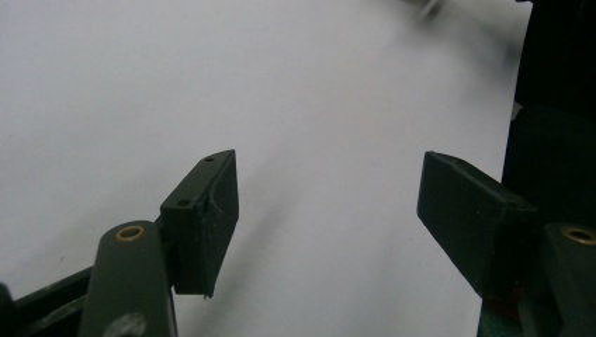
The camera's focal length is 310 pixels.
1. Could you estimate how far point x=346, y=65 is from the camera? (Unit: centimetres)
Estimated at 24.5 centimetres.
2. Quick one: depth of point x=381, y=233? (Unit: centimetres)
Approximately 17.7 centimetres.
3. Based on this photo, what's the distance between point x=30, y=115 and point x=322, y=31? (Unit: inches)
Roughly 8.2 inches in a straight line.
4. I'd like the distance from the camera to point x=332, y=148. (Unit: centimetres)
Depth: 19.8 centimetres.
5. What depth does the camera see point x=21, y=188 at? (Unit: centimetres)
Estimated at 13.3 centimetres.
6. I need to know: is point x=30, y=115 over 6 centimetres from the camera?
yes
